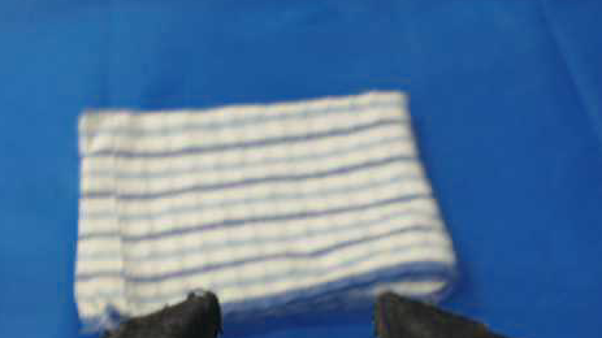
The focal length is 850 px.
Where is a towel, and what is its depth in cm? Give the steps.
Position in the image: (259, 209)
Opposite edges: (78, 221), (435, 196)
Size in the image = √((435 - 78)² + (221 - 196)²) = 358 px
True size ≈ 18.0 cm
Depth = focal length × true size / size in the image = 850 × 18.0 / 358 = 42.7 cm
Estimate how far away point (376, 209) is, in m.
0.42
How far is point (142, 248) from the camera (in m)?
0.41
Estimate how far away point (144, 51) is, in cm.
51.4
